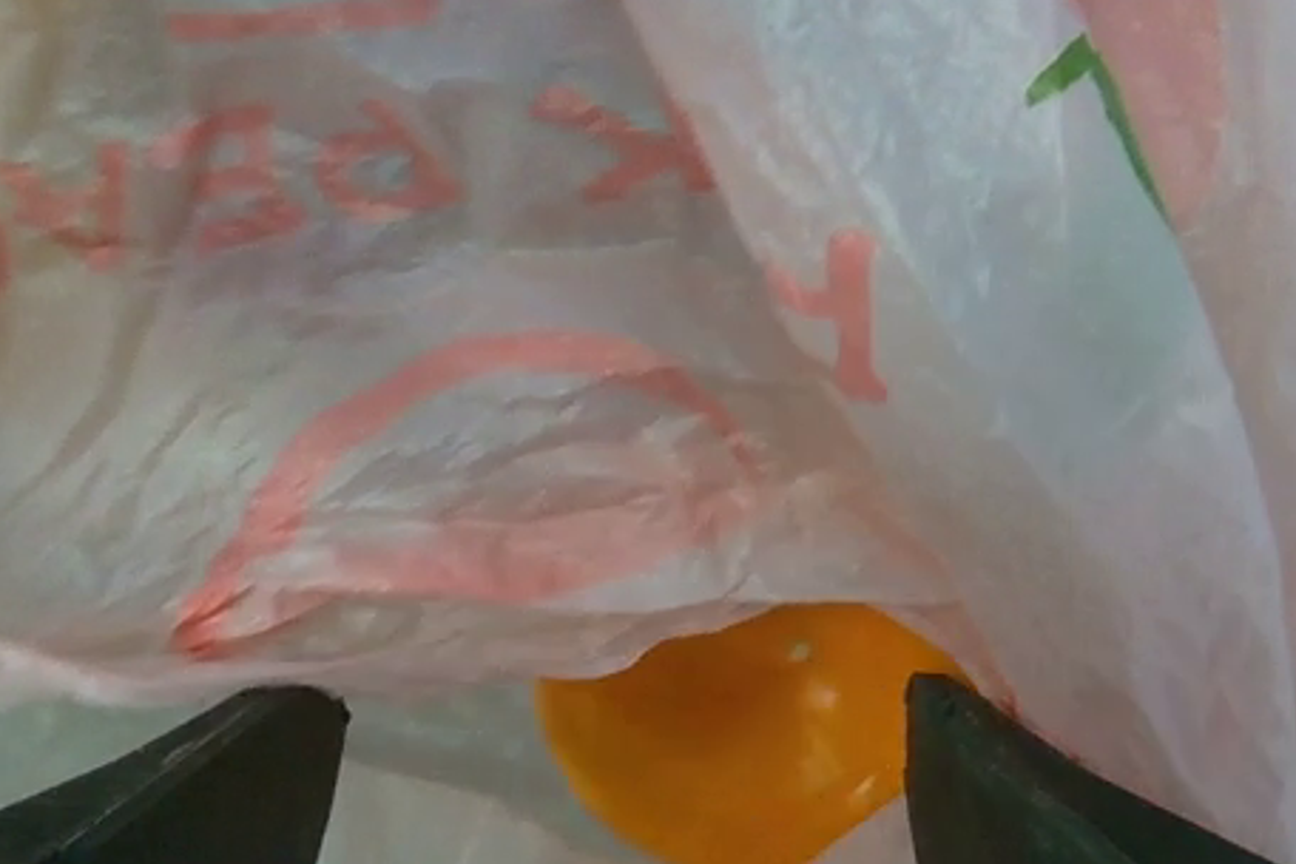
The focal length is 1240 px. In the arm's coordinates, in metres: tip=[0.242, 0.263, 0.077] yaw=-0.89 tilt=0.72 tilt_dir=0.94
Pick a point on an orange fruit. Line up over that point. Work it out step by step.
Orange fruit: pixel (723, 746)
Going straight down, the gripper lands at: (656, 647)
Error right in the picture ≈ 0.010 m
Error up in the picture ≈ -0.013 m
Picture right, in the arm's axes = (cos(yaw), sin(yaw)) = (cos(-0.89), sin(-0.89)) = (0.629, -0.777)
Picture up, in the arm's axes = (-sin(yaw), cos(yaw)) = (0.777, 0.629)
Move = error right × picture right + error up × picture up = 0.010 × (0.629, -0.777) + (-0.013) × (0.777, 0.629) = (-0.004, -0.016) m
Target = tip + move = (0.242, 0.263) + (-0.004, -0.016) = (0.238, 0.247) m
Length of the move = √((-0.004)² + (-0.016)²) = 0.016 m
Lined up before the move (within 0.02 m)? 0.016 < 0.02, so yes
